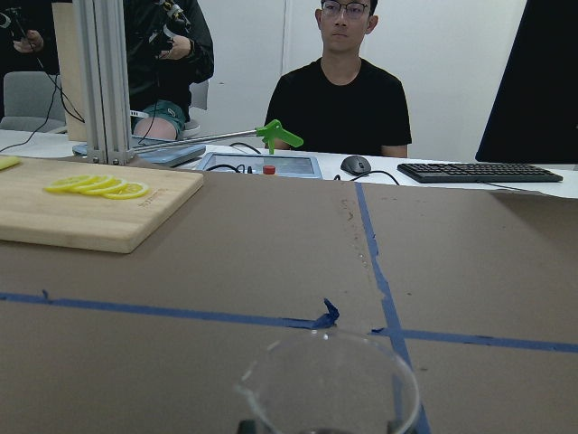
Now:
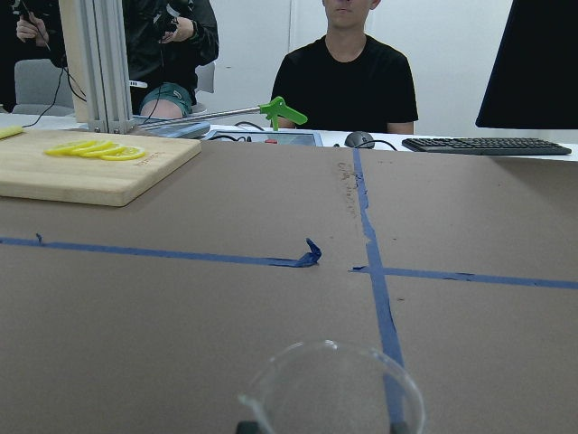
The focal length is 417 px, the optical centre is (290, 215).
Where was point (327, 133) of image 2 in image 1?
[322, 156]
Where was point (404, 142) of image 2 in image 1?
[399, 167]
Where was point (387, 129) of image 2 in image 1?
[382, 152]
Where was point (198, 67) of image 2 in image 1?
[192, 84]
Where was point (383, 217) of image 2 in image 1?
[394, 266]
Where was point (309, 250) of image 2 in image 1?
[326, 311]
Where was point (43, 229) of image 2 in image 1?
[48, 282]
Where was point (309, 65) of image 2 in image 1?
[304, 87]
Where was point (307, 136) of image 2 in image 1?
[304, 161]
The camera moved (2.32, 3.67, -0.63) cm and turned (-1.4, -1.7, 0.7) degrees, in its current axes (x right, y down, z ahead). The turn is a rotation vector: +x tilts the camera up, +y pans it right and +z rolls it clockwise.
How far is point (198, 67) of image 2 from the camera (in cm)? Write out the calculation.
Same point in image 1: (192, 84)
Lens distortion: small
Without the rotation = (192, 84) rotated by (1.4, 1.7, -0.7) degrees = (203, 75)
Shift in y = 75 - 67 = 8 px, too small to triangulate
Depth ~ 183.9 cm
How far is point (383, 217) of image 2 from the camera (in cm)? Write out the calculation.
Same point in image 1: (394, 266)
Lens distortion: small
Without the rotation = (394, 266) rotated by (1.4, 1.7, -0.7) degrees = (408, 255)
Shift in y = 255 - 217 = 38 px
Pixels from centre = 255 - 215 = 40 px
Depth = (focal length * move down - pixels from centre * move ahead) / shift = (417 * 3.67 - 40 * (-0.63)) / 38 = (1530.39 - (-25.2)) / 38 = 1555.59 / 38 = 40.9 cm
